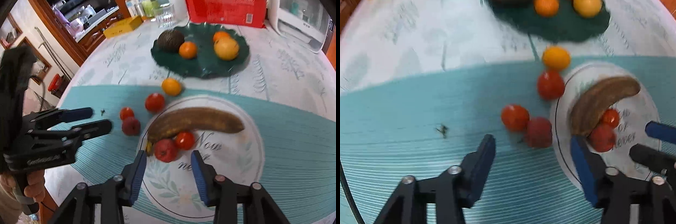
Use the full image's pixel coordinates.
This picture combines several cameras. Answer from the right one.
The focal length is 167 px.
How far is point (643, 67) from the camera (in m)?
0.27
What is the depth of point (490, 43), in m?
0.22
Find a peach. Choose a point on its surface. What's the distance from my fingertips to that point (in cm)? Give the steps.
Where the fingertips would meet: at (530, 139), depth: about 13.1 cm
Peach: at (538, 132), depth: about 15.7 cm
Ahead = object depth - fingertip depth = 15.7 - 13.1 = 2.6 cm
Right of the fingertips: about 0.8 cm
Down from the fingertips: about 0.0 cm
Distance = sqrt(ahead^2 + right^2 + down^2) = sqrt(2.6^2 + 0.8^2 + 0.0^2) = 2.7 cm
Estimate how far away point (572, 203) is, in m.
0.16
